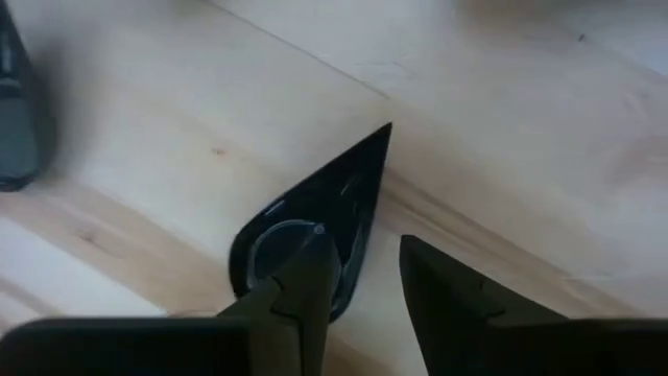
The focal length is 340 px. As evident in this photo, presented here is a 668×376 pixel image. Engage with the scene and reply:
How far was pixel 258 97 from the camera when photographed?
5.03 inches

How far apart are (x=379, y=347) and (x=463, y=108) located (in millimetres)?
106

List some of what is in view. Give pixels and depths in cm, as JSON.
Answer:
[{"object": "teardrop plate", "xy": [314, 224], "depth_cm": 12.7}]

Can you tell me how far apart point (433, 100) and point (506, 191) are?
0.041 meters

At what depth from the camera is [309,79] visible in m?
0.122

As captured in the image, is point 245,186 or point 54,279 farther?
point 54,279

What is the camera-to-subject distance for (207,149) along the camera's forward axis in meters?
0.139

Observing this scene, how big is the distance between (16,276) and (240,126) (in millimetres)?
166

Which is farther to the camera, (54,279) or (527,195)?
(54,279)

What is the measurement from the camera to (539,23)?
103mm

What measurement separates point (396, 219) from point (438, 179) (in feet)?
0.073

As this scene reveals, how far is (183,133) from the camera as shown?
13.9 centimetres

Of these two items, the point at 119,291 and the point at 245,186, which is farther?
the point at 119,291

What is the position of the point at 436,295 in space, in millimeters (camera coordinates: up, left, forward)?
(-24, -24, 77)

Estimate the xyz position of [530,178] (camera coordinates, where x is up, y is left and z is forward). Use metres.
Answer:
(0.005, -0.068, 0.116)

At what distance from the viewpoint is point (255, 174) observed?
5.41 inches

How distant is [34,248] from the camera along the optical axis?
0.177 metres

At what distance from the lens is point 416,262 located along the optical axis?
88mm
